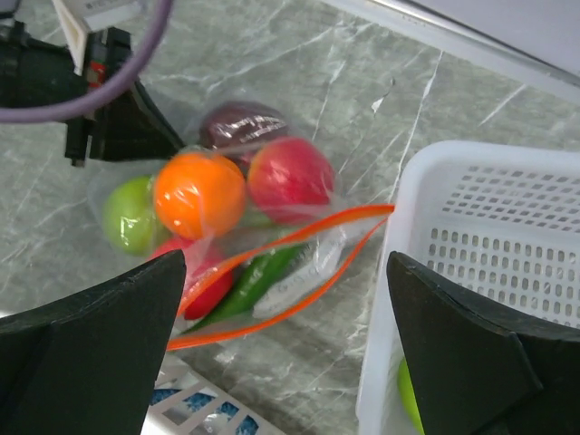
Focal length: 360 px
How far left or right should I steer the arm to line up with the green pepper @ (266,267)? Round it. Say it as you would aloud.
=> Left by two centimetres.
If the gripper moves 3.3 centimetres in the direction it points, is it still short of the green pepper, or not? (Y/N)
=> Y.
